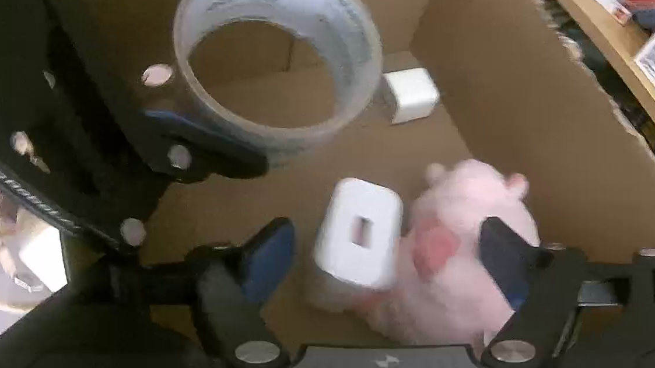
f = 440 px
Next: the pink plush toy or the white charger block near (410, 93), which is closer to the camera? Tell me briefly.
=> The pink plush toy is closest.
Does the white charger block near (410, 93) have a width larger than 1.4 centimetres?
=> yes
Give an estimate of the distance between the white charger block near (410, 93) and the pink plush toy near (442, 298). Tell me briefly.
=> About 13.8 centimetres apart.
